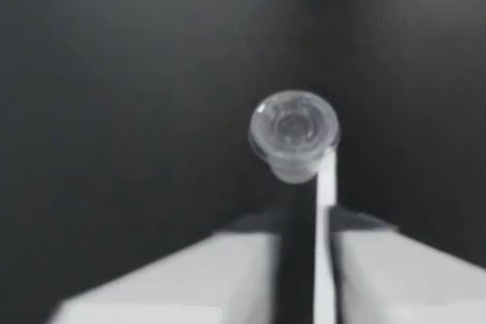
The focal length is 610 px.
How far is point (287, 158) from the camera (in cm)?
28.7
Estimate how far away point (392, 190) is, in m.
0.31
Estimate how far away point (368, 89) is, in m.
0.35
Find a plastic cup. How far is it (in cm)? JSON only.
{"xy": [294, 131], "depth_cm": 29.2}
